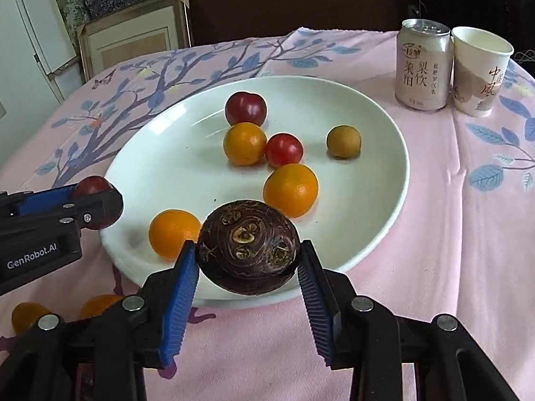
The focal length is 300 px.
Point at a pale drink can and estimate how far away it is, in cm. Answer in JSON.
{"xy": [424, 71], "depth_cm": 24.5}
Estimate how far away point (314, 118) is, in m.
0.286
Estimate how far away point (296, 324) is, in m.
0.159
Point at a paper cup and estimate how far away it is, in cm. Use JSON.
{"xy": [479, 71], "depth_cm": 21.2}
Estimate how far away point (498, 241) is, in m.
0.152
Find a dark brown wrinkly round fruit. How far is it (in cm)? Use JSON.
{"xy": [248, 245], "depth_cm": 11.0}
